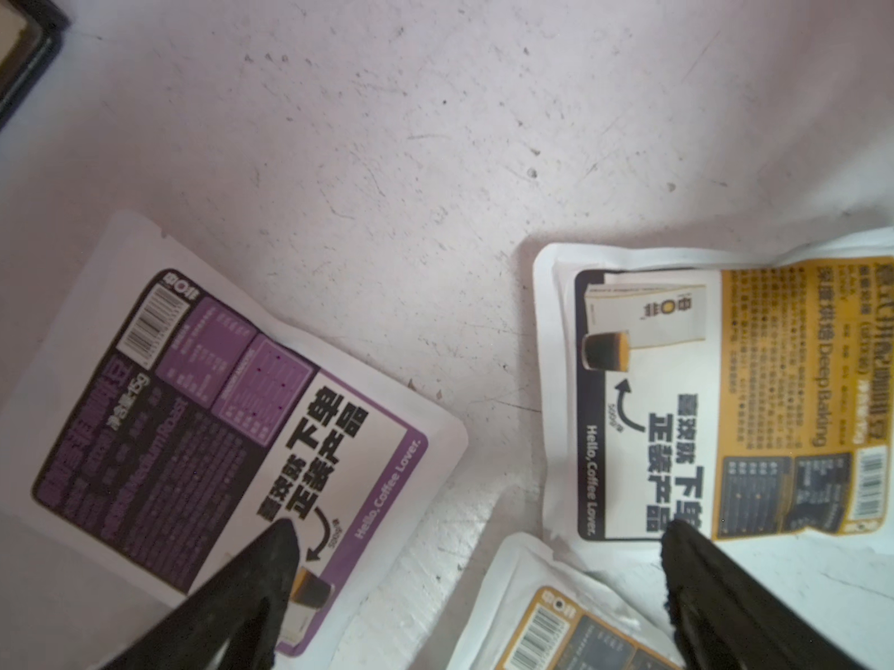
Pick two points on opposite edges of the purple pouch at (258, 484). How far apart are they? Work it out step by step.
True size ≈ 12.9 cm
Edges: (41, 347), (389, 567)
Size in pixels = √((389 − 41)² + (567 − 347)²) = 412 px
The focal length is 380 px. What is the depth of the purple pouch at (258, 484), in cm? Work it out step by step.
Depth = focal length × true size ÷ size in pixels = 380 × 12.9 ÷ 412 = 11.9 cm
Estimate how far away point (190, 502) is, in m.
0.11
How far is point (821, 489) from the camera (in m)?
0.11
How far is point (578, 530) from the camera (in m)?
0.12
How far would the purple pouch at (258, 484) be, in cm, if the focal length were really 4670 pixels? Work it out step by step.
Depth = focal length × true size ÷ size in pixels = 4670 × 12.9 ÷ 412 = 146.2 cm
